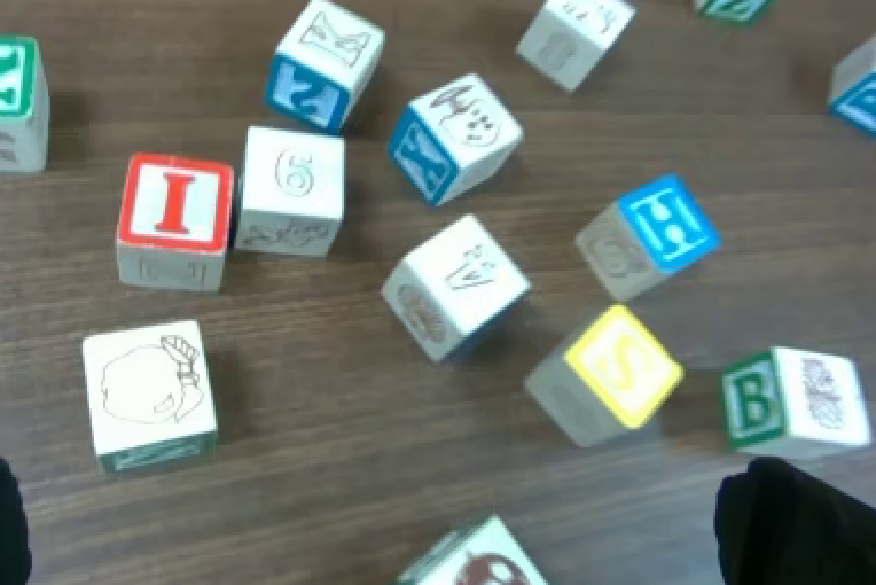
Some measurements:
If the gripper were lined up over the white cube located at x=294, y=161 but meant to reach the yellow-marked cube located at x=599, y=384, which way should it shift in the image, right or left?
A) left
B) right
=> B
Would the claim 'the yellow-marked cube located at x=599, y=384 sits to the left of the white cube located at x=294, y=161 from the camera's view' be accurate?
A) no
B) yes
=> A
